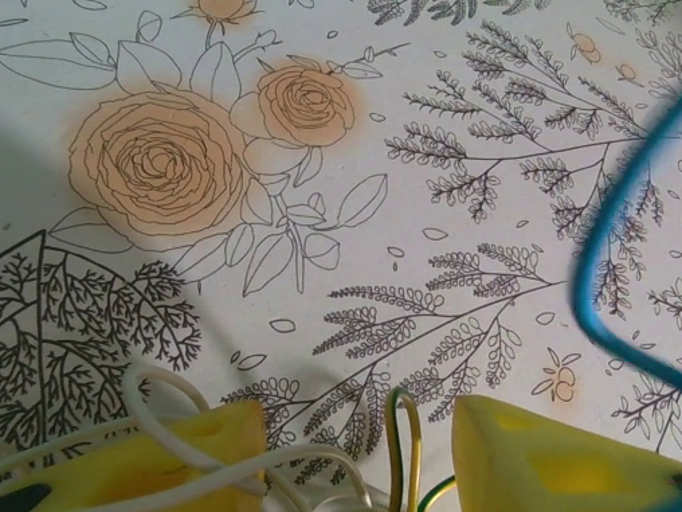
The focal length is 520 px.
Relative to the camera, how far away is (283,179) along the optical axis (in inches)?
5.03

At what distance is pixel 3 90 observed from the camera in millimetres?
113

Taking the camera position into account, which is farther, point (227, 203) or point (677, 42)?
point (677, 42)

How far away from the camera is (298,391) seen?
0.11 metres

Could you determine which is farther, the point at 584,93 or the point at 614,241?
the point at 584,93

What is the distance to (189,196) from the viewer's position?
0.388 feet

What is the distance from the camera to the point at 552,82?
0.577ft

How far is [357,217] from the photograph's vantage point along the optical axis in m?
0.13

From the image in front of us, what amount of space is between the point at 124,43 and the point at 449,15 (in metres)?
0.10

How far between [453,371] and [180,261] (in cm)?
6.7

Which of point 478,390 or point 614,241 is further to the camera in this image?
point 614,241

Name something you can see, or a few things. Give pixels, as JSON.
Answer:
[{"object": "blue cable", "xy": [583, 285]}]

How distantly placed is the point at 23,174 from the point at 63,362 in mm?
41

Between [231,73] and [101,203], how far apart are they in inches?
1.91

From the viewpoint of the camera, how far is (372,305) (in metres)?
0.12

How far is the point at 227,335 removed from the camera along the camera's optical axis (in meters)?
0.11

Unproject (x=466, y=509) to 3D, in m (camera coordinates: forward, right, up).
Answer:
(0.088, 0.021, -0.042)

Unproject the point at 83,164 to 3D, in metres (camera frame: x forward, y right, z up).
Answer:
(0.113, -0.056, 0.020)
